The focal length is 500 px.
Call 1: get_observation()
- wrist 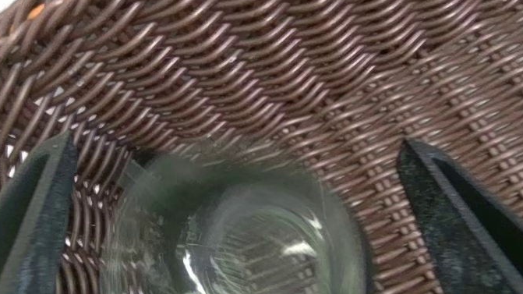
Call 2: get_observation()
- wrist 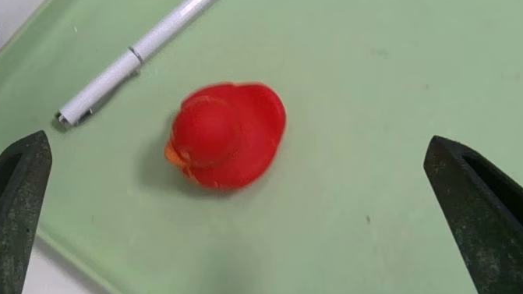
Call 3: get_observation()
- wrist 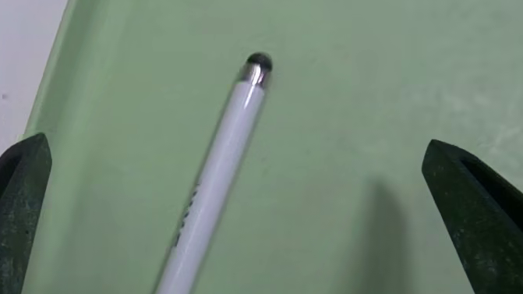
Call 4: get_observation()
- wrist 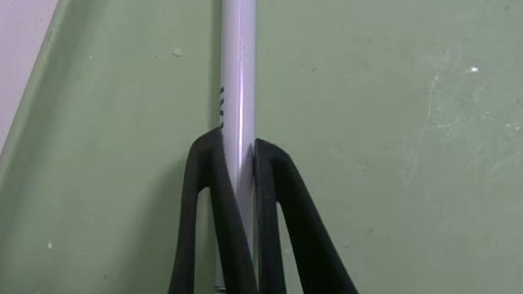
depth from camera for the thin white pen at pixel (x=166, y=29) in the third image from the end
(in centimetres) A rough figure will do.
Around 24 centimetres
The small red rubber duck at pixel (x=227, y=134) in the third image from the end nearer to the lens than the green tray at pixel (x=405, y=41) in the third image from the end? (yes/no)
Yes
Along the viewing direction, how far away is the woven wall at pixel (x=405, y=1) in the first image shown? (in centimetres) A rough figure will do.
Around 18 centimetres
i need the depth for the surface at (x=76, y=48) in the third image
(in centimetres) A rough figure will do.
Around 16 centimetres
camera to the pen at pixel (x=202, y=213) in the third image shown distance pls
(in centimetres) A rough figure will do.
Around 14 centimetres
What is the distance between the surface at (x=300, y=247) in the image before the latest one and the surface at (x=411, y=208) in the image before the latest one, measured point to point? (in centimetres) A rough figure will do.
Around 3 centimetres
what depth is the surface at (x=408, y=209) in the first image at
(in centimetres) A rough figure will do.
Around 19 centimetres
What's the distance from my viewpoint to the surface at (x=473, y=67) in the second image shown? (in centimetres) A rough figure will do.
Around 24 centimetres
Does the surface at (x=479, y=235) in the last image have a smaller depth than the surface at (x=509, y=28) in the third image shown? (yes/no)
Yes
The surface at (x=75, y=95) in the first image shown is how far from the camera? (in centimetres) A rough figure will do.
Around 16 centimetres
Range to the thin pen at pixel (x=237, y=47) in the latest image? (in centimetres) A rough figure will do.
Around 13 centimetres
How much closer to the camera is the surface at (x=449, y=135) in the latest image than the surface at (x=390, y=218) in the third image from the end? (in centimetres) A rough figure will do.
8 centimetres
